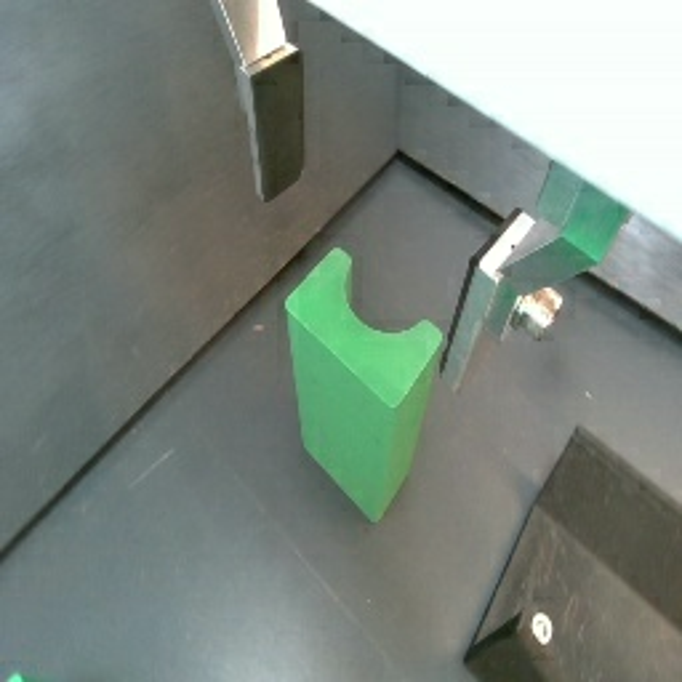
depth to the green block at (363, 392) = 0.165 m
